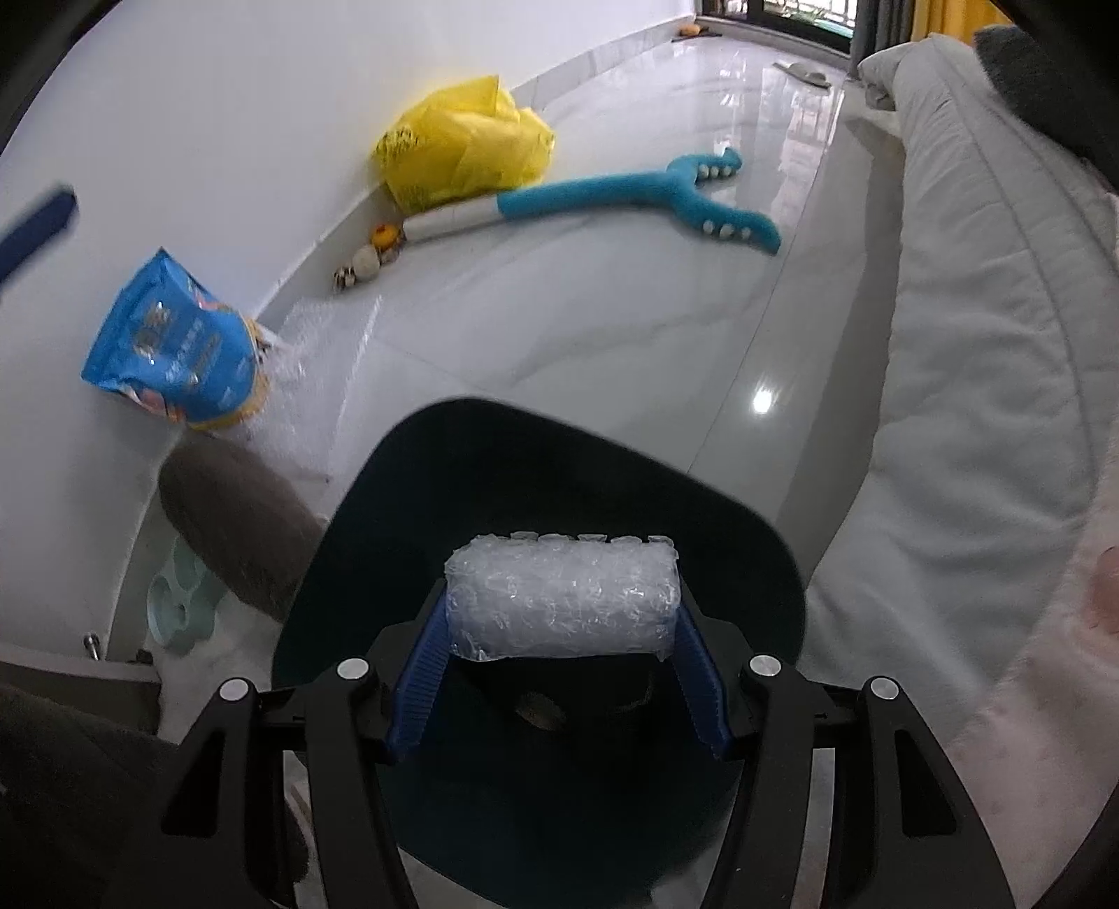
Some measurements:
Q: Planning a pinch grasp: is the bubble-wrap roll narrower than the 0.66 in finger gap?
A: No.
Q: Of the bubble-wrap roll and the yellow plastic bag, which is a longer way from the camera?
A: Farther: the yellow plastic bag
